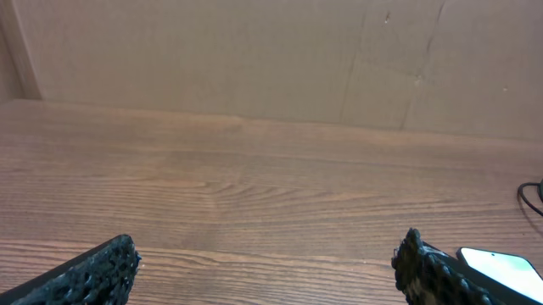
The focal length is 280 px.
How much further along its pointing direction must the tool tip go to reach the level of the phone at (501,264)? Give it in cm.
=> 14.8 centimetres from the fingertips.
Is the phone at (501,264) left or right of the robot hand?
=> Right, I think.
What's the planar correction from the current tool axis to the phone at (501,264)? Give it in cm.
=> It's 25.5 centimetres to the right and 17.3 centimetres down.
